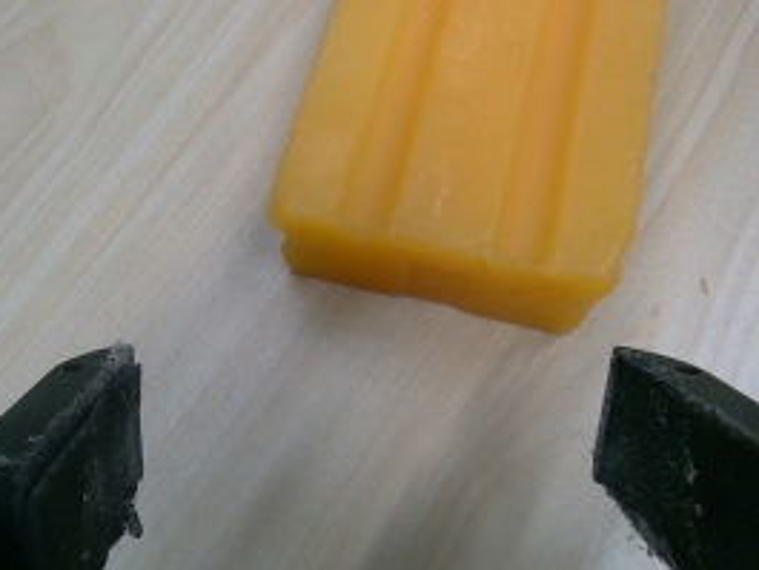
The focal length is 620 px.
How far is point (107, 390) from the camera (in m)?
0.08
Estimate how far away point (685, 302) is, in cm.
14.2
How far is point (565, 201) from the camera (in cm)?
11.9
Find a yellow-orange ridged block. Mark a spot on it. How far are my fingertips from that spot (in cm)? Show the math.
Where the fingertips would meet: at (371, 379), depth ≈ 11.2 cm
Yellow-orange ridged block: at (459, 179), depth ≈ 12.2 cm
Ahead = object depth - fingertip depth = 12.2 - 11.2 = 1.0 cm
Right of the fingertips ≈ 1.8 cm
Down from the fingertips ≈ -3.9 cm
Straight-line distance = √(ahead² + right² + down²) = √(1.0² + 1.8² + (-3.9)²) = 4.4 cm
